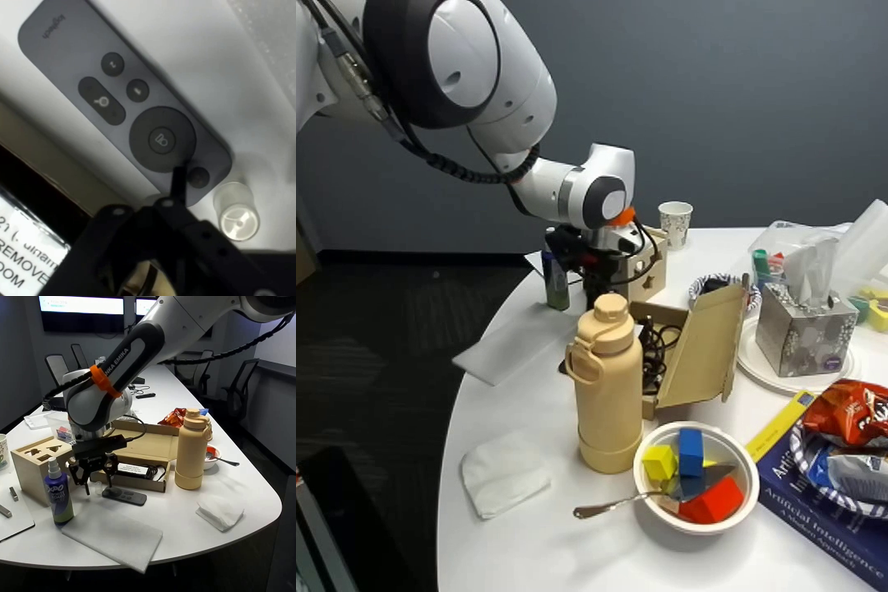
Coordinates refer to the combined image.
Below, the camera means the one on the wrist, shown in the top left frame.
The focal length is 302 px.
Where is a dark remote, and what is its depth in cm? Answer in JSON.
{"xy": [107, 82], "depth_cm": 16.9}
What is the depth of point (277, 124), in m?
0.175
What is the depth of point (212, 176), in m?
0.178
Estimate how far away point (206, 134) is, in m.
0.173
